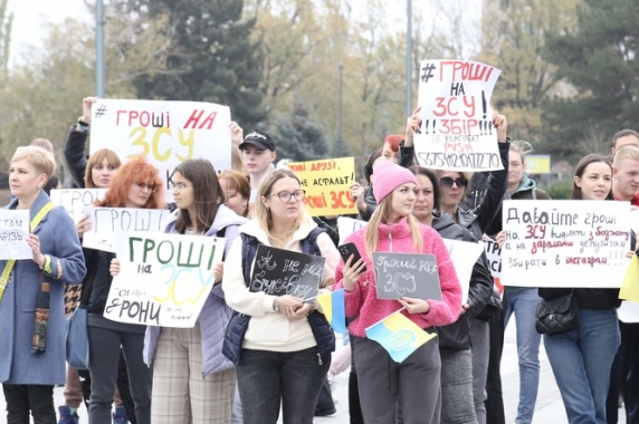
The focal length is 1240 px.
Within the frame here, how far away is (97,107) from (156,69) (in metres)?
47.8

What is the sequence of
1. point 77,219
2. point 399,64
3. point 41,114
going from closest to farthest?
1. point 77,219
2. point 41,114
3. point 399,64

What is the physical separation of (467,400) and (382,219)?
3.72 ft

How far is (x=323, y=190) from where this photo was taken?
1031 centimetres

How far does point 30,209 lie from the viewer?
23.9 feet

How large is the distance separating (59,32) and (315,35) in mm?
16276

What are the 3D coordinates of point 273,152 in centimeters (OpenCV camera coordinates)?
(-32, -41, 862)

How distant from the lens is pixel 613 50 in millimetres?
53384

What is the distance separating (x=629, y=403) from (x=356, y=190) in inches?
97.3

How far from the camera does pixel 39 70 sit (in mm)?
54895

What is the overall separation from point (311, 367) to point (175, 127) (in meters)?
2.98

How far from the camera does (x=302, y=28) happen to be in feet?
211

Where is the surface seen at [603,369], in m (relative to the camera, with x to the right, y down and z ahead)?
(1.62, 0.90, 7.20)

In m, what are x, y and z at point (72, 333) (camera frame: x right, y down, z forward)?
(-1.68, 0.82, 8.39)

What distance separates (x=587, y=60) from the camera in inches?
2135

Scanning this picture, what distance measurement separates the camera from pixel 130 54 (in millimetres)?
54854

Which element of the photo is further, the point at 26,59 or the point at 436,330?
the point at 26,59

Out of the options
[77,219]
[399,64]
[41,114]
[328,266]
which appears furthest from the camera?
[399,64]

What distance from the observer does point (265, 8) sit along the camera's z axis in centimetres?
6487

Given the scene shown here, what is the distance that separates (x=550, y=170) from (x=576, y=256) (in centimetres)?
4962

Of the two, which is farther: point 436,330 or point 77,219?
point 77,219

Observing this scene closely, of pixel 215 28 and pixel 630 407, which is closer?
pixel 630 407

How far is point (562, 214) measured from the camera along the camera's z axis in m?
7.35
